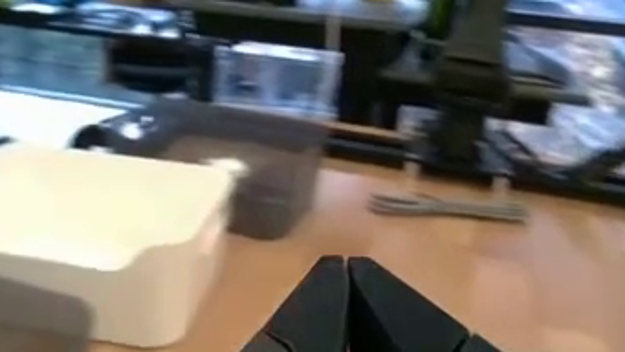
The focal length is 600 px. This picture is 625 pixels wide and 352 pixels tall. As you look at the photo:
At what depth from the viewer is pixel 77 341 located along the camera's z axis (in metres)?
0.274

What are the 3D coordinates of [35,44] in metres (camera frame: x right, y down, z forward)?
(-1.837, -0.869, 3.827)

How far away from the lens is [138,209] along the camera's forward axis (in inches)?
18.93

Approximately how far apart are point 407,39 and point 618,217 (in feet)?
1.898

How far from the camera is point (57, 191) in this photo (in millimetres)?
484

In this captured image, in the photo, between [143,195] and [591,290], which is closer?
[143,195]

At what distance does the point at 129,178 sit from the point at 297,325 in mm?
423

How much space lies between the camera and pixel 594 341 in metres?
0.443

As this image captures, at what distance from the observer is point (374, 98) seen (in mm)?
1109

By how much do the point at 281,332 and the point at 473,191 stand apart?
670 mm

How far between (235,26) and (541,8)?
2815 mm

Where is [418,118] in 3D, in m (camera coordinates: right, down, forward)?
(0.190, -0.104, 1.088)

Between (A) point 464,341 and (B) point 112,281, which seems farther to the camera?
(B) point 112,281

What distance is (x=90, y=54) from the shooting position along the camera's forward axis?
12.398 ft

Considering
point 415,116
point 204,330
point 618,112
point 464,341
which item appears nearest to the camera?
point 464,341

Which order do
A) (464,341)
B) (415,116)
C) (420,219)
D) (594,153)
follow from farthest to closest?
(415,116)
(594,153)
(420,219)
(464,341)

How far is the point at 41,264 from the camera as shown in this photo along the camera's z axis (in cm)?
36.0

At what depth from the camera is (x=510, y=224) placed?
63.7 cm

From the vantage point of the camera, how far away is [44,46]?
3.821 m

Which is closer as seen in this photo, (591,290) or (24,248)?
(24,248)

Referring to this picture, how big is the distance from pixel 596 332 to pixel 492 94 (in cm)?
32.7

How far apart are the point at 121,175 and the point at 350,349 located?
417 mm

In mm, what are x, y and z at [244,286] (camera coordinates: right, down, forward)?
(-54, 87, 463)
